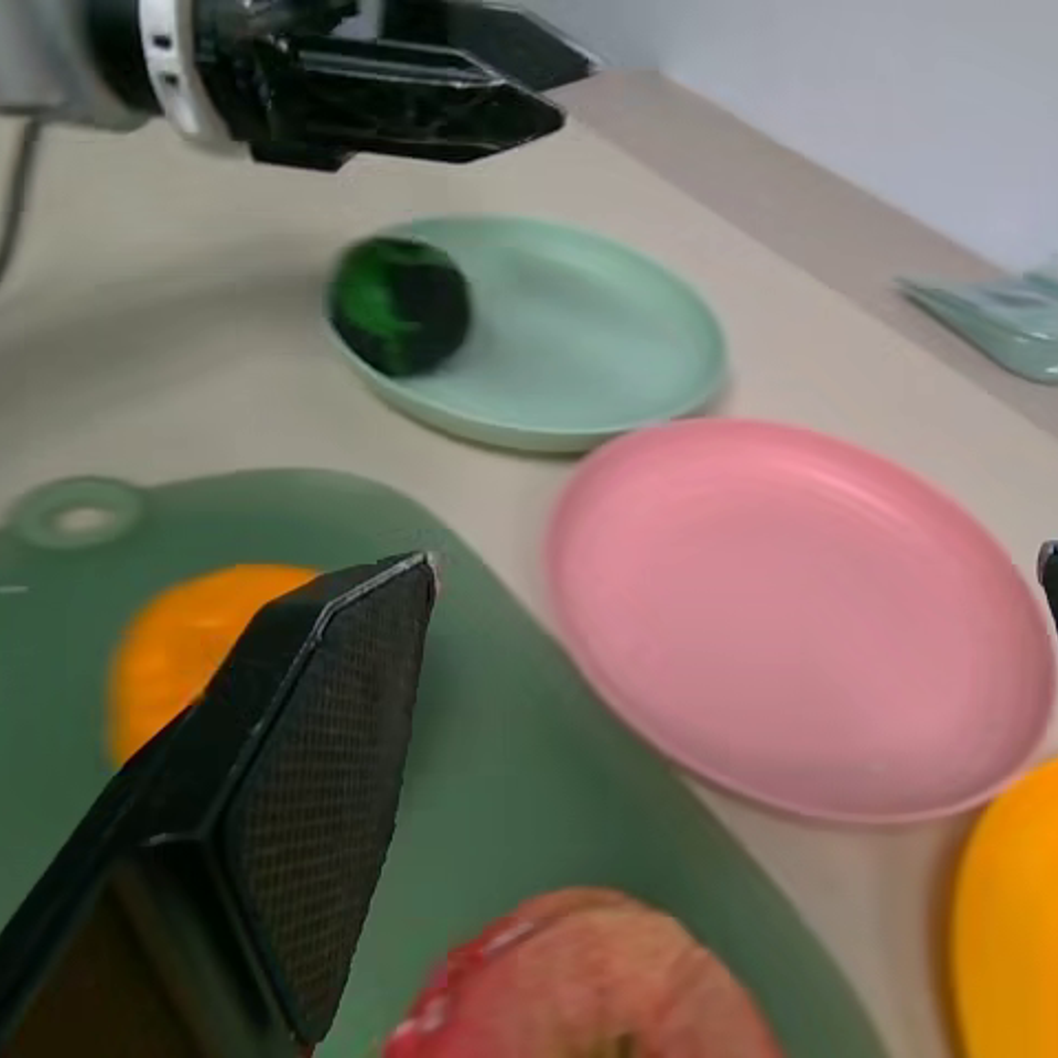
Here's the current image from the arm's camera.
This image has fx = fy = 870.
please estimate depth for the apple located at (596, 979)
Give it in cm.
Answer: 17.0 cm.
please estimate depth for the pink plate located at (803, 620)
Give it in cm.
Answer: 34.2 cm.
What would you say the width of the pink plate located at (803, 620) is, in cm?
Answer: 19.9 cm.
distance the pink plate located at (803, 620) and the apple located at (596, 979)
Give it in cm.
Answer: 19.4 cm.
